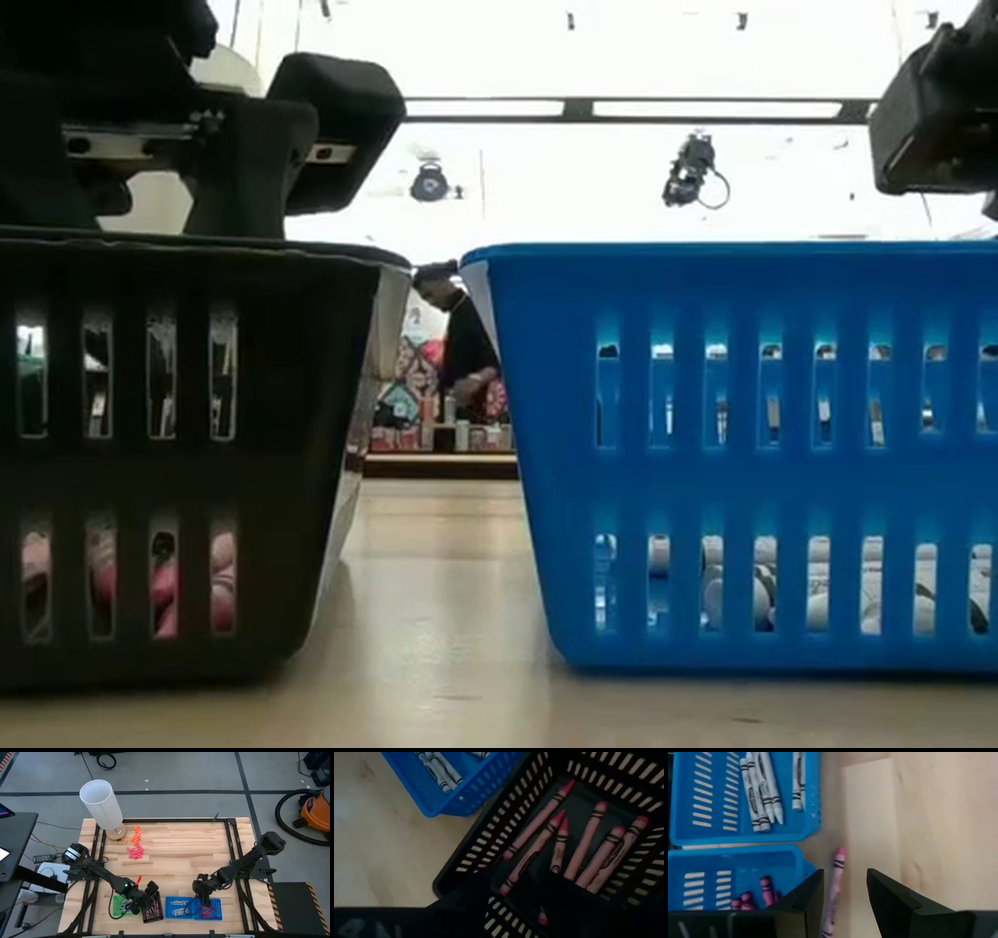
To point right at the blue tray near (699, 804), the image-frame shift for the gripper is up.
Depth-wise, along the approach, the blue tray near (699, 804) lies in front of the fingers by 4.4 cm.
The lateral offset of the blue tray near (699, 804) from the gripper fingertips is 12.0 cm to the left.
